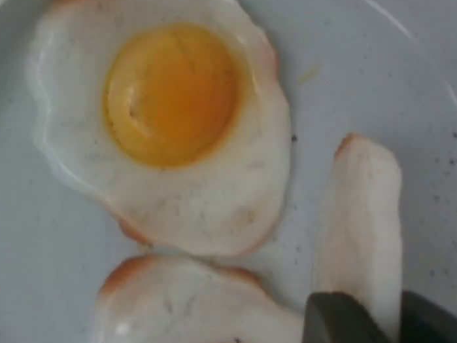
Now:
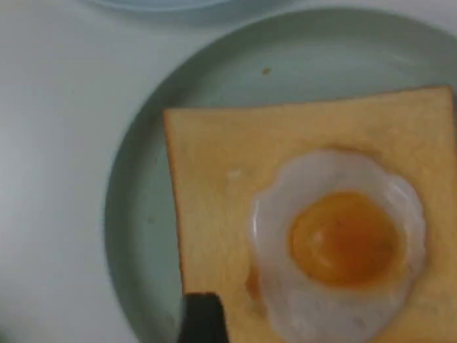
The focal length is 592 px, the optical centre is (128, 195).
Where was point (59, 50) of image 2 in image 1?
out of view
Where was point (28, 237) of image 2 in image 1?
out of view
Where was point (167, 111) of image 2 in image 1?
out of view
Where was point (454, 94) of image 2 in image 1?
out of view
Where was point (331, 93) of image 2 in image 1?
out of view
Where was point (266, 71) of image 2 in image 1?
out of view
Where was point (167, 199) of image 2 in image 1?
out of view
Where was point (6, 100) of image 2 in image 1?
out of view
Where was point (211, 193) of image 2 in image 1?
out of view
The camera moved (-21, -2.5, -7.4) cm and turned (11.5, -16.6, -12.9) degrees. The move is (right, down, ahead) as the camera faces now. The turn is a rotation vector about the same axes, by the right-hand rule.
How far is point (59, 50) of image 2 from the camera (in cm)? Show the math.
Same point in image 1: out of view, so can't triangulate
Depth by eye ~ 27.7 cm
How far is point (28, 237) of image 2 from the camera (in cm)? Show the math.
Same point in image 1: out of view, so can't triangulate
Depth by eye ~ 27.5 cm
